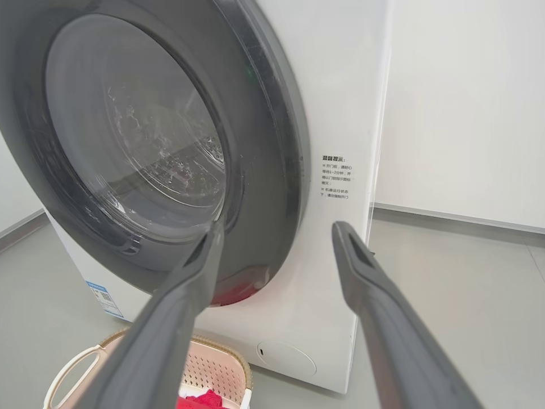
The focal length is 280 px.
lens-to-spot at (390, 330) distance (cm): 6.4
sensor-to-spot at (359, 369) distance (cm): 53.5
deeper object, the spot at (180, 308) vs the spot at (415, 75): spot at (415, 75)
the spot at (436, 169) range from camera (cm): 78.7
the spot at (263, 284) distance from lens (cm): 32.4
